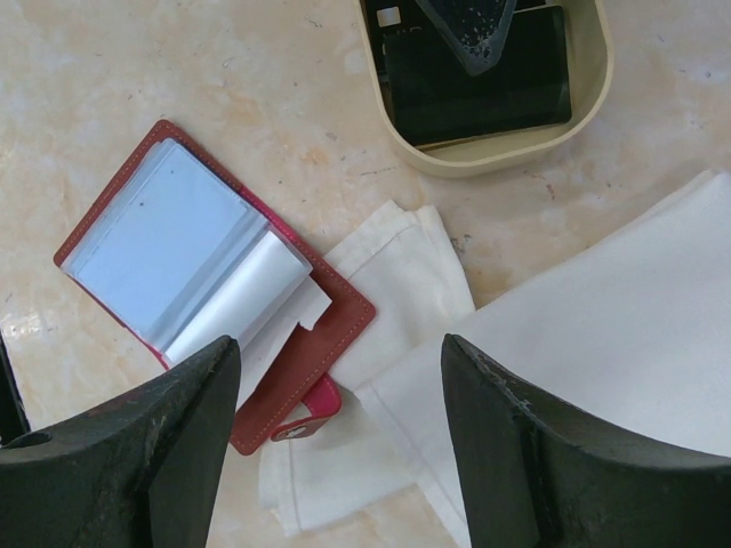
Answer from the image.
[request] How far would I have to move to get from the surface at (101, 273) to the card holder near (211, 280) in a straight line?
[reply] approximately 62 mm
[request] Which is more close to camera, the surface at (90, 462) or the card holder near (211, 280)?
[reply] the surface at (90, 462)
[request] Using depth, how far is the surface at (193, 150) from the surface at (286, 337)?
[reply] approximately 117 mm
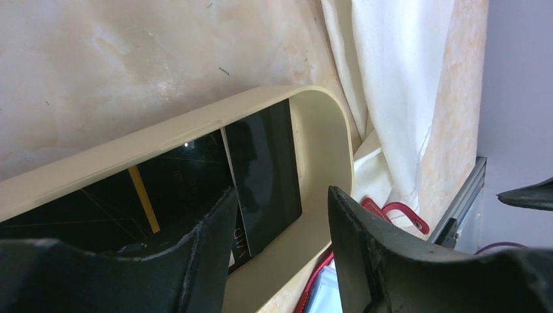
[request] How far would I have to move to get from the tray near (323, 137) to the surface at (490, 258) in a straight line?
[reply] approximately 147 mm
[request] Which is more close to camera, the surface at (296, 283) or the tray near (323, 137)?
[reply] the tray near (323, 137)
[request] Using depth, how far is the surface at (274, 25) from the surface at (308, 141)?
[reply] approximately 77 mm
